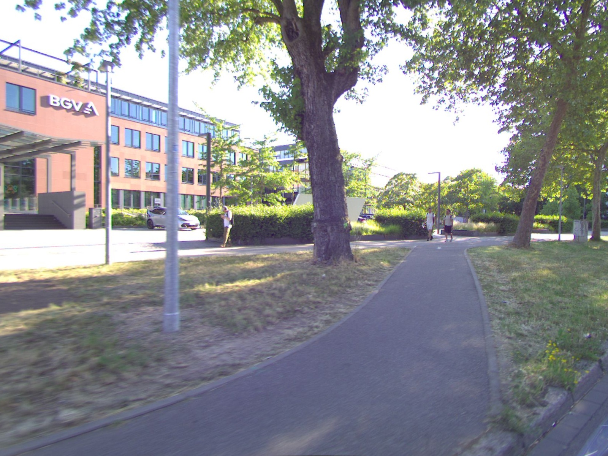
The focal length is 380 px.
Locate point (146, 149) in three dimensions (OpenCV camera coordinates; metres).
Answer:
(-20.72, -10.03, 50.72)

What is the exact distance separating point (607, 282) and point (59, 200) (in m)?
28.8

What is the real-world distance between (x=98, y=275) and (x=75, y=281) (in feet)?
1.40

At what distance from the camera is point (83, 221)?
82.4 ft

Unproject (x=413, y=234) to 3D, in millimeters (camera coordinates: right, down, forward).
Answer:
(6490, 355, 22050)

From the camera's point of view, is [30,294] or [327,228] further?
[327,228]

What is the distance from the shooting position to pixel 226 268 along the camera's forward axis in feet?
28.5

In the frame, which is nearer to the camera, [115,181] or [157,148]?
[115,181]

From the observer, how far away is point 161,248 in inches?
499

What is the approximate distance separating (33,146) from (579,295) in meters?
27.7

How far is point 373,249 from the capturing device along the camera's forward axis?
14.0 metres

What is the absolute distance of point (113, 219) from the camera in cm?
2782

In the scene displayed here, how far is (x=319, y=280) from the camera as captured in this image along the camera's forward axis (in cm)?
750

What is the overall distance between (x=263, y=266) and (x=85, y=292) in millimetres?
3615

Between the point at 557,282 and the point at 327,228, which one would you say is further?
the point at 327,228

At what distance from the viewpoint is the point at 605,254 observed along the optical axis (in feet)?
48.0

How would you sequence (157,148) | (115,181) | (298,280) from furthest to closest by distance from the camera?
1. (157,148)
2. (115,181)
3. (298,280)

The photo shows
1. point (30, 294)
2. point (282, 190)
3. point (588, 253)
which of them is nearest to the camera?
point (30, 294)

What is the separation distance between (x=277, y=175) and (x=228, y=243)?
22.4m

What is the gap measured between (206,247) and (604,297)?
10993mm

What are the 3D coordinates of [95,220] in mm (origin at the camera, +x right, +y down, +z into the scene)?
(-13832, -501, 25787)

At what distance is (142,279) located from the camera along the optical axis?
7.28m

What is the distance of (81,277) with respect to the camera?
758 cm
